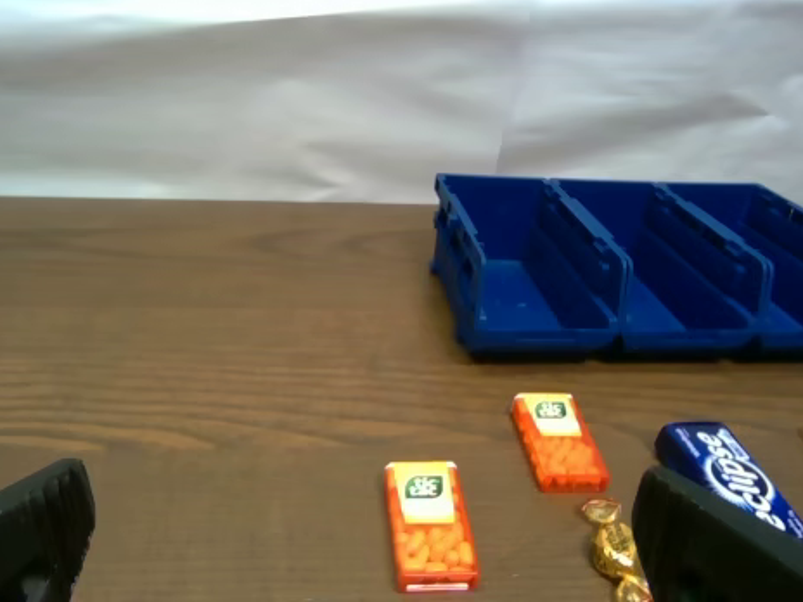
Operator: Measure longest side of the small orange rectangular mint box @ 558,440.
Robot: Roughly 6.2 centimetres
